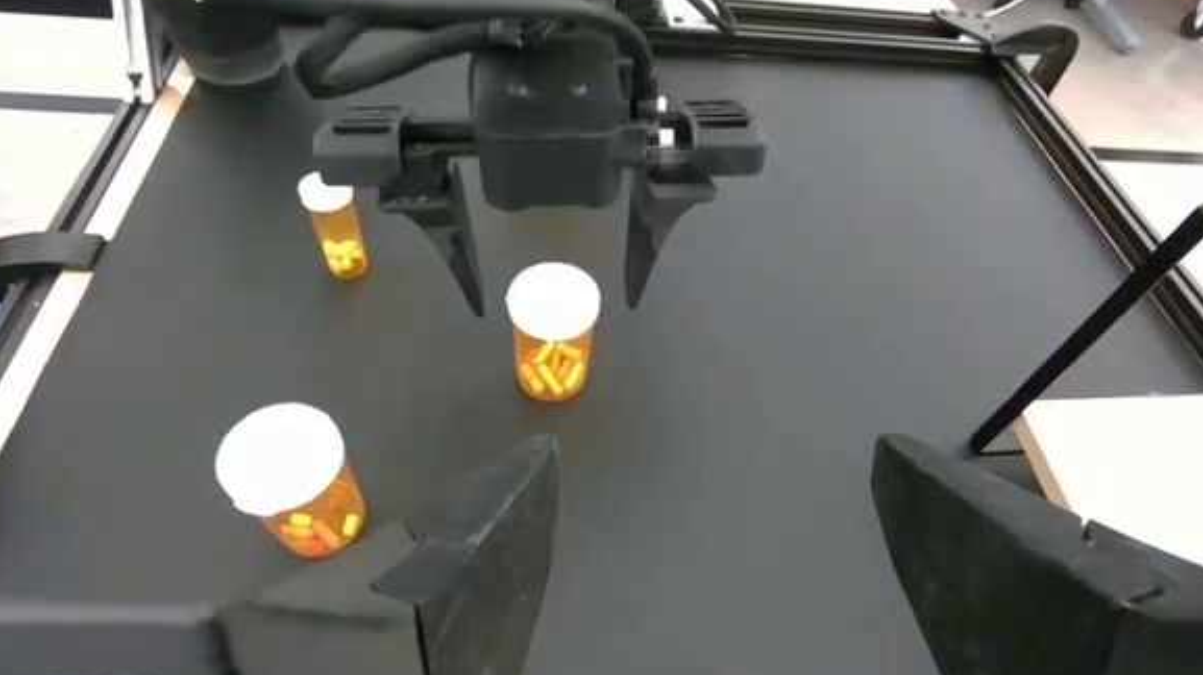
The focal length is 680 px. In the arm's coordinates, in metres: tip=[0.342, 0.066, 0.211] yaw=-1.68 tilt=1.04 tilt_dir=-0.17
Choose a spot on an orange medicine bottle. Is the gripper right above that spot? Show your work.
Orange medicine bottle: pixel (553, 332)
Spot straight below the gripper: below the image
Gap right in the image: about -0.041 m
Gap up in the image: about 0.150 m
Image right, in the arm's axes = (cos(yaw), sin(yaw)) = (cos(-1.68), sin(-1.68)) = (-0.109, -0.994)
Image up, in the arm's axes = (-sin(yaw), cos(yaw)) = (0.994, -0.109)
Move = gap right * image right + gap up * image up = -0.041 * (-0.109, -0.994) + 0.150 * (0.994, -0.109) = (0.154, 0.024) m
Goal = tip + move = (0.342, 0.066) + (0.154, 0.024) = (0.496, 0.090) m
Distance to move = sqrt(0.154^2 + 0.024^2) = 0.156 m
Lined up (within 0.02 m)? 0.156 >= 0.02, so no
